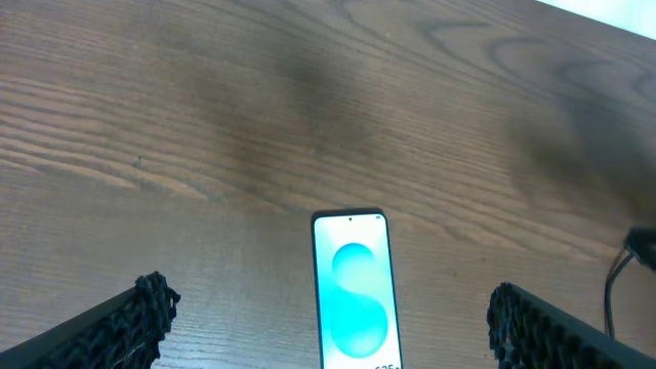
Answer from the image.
Q: In terms of distance from the camera, does point column 627, row 157 exceed point column 109, row 232?
A: Yes
Q: Is the camera more than 14 inches away from point column 642, row 170?
A: Yes
Q: Is point column 190, row 315 farther from the camera than point column 627, row 95, or is it the other way around? Use a full sentence.
A: Between point column 190, row 315 and point column 627, row 95, the one lying at greater depth is point column 627, row 95.
Q: Where along the depth axis is point column 331, row 229, counting from the camera? Use a full sentence.
A: Measured from the camera, point column 331, row 229 is 12.5 inches away.
Q: Tell me how far into the scene point column 309, row 300 sits, measured from the camera. Use a full sentence.
A: Point column 309, row 300 lies at roughly 12.1 inches from the camera.
Q: Please compute the straight-line distance between point column 309, row 300 and point column 331, row 229. Use a full sentence.
A: From point column 309, row 300 to point column 331, row 229 it is 2.7 inches.
